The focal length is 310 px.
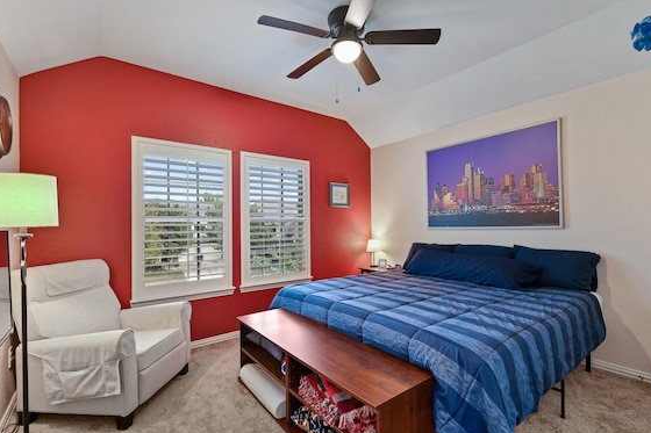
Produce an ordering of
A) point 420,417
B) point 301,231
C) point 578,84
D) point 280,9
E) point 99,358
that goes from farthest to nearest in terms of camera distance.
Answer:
point 301,231 → point 578,84 → point 280,9 → point 99,358 → point 420,417

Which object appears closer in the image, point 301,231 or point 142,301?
point 142,301

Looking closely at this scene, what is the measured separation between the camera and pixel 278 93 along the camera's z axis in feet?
12.4

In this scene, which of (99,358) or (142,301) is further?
(142,301)

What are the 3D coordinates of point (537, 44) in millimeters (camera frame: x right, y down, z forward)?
(1858, -1500, 2761)

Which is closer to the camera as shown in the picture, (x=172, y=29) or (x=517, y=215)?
(x=172, y=29)

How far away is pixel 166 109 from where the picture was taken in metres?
3.28

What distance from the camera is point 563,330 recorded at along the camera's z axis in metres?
1.96

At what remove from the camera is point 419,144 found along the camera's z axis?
4.36m

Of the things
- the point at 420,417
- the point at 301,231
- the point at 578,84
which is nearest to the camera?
the point at 420,417

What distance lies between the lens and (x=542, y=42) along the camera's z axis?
2729 mm

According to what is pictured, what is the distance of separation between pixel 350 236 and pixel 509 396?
3.43m

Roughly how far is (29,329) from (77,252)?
2.52ft

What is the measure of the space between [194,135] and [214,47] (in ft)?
3.16

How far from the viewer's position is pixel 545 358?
173 cm

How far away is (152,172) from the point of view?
3142 mm

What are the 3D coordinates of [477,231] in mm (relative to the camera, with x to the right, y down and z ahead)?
(1804, 188, 3666)

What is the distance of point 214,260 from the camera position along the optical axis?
345 centimetres

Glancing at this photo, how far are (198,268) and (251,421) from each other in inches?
69.7

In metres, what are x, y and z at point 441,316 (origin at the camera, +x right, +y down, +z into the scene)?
(0.74, 0.64, 1.95)

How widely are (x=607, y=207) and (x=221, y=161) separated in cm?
381

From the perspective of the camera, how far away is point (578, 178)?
291cm

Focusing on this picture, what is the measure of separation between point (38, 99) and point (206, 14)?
1.61m
